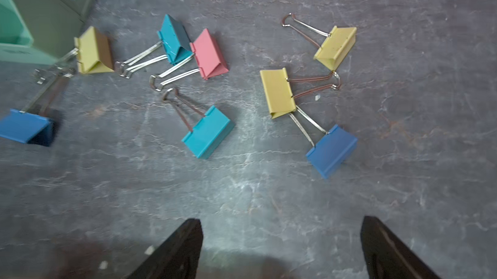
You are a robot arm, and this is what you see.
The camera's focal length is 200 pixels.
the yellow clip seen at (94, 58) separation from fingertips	0.301 metres
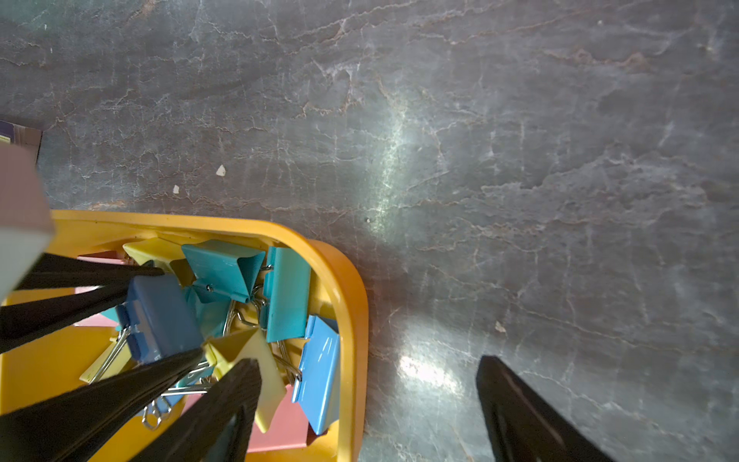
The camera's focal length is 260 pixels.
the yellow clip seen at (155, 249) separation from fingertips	0.185 metres
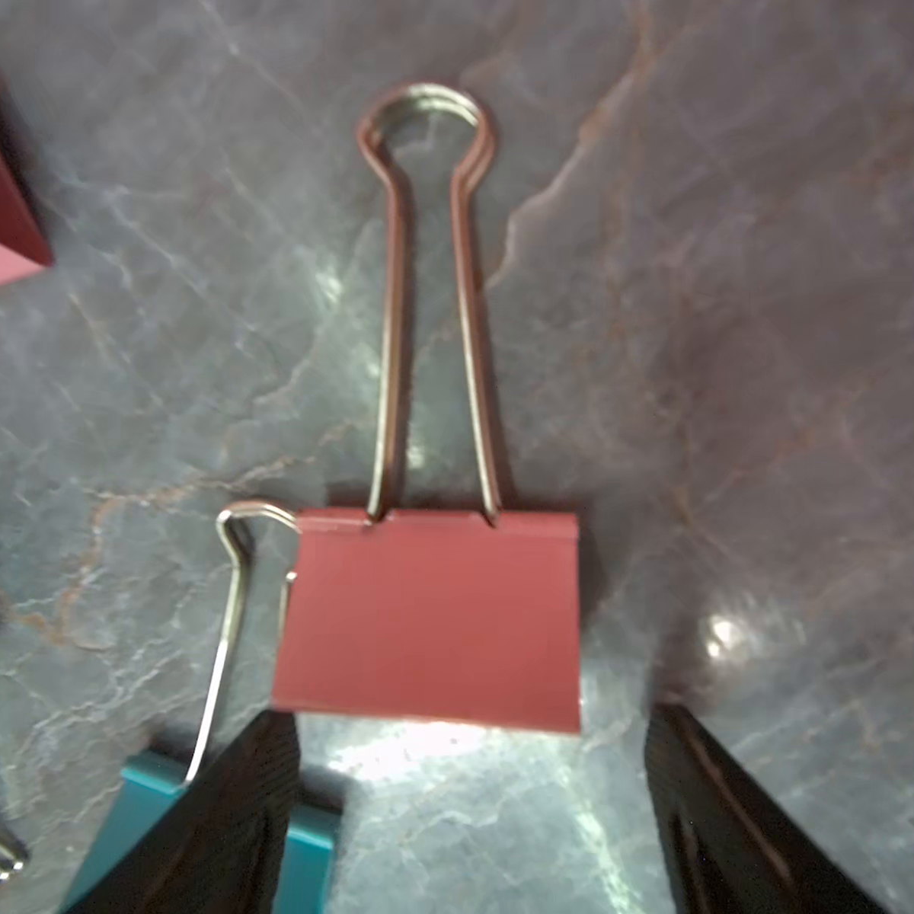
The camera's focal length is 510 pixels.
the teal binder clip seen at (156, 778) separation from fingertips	0.074 metres
